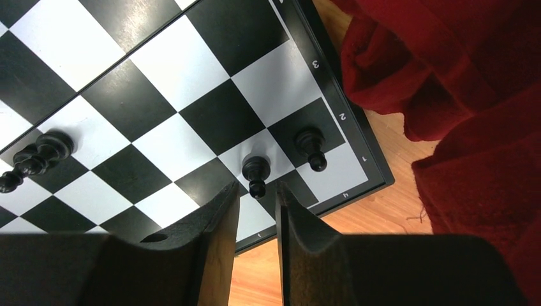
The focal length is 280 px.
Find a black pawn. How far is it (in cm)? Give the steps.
Position in the image: (255, 171)
Edge pixels: (247, 180), (269, 172)
Size in the image = sqrt((269 - 247)^2 + (180 - 172)^2) = 23 px
Real size: about 1.3 cm
Distance = focal length * real size / size in the image = 280 * 1.3 / 23 = 15.8 cm
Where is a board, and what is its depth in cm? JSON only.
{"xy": [172, 64], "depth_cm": 12.1}
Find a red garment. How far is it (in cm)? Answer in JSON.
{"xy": [459, 95], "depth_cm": 9.1}
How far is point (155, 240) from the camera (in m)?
0.070
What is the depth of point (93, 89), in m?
0.125
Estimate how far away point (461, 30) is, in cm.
8.0
